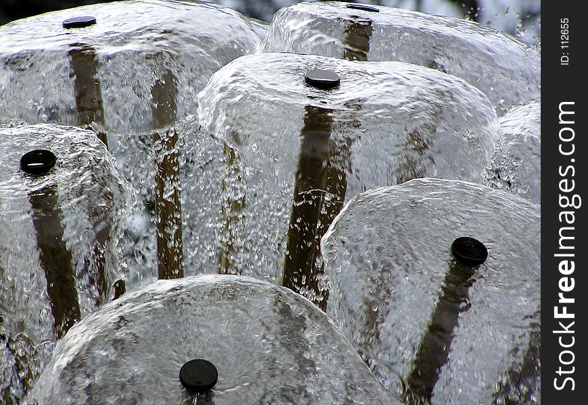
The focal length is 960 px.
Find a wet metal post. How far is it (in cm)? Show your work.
Pixel: (167, 178)
Endpoints: (163, 73), (169, 277)
Size in the image = √((169 - 163)² + (277 - 73)²) = 204 px
True size ≈ 44.7 cm
Depth = focal length × true size / size in the image = 960 × 44.7 / 204 = 210.4 cm
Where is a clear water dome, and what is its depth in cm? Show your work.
Pixel: (323, 150)
Endpoints: (204, 196), (477, 91)
Size in the image = √((477 - 204)² + (196 - 91)²) = 292 px
True size ≈ 51.1 cm
Depth = focal length × true size / size in the image = 960 × 51.1 / 292 = 168.0 cm
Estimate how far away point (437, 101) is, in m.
1.68
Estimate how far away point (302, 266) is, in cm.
177.3
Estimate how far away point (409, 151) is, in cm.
161.5
